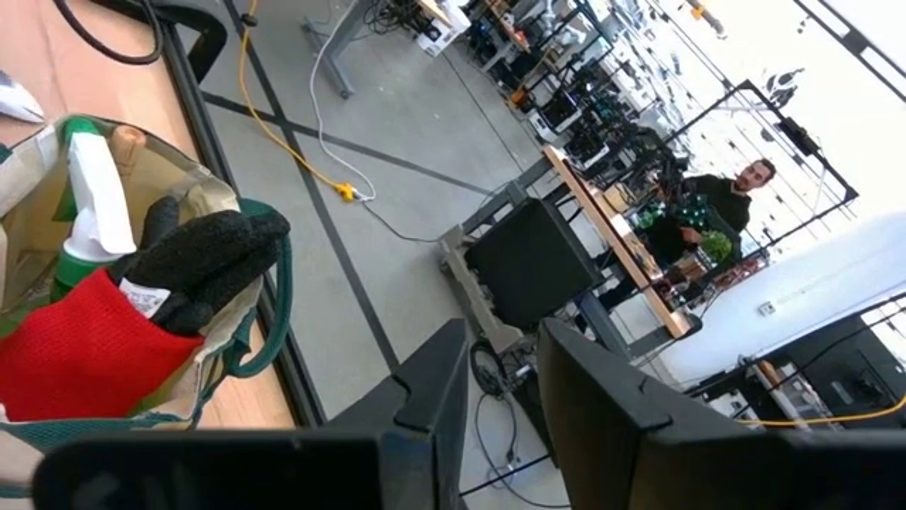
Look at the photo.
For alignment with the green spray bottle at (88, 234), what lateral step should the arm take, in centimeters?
About 20.0 cm to the left.

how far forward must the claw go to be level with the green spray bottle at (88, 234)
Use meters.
Roughly 0.126 m ahead of the tips.

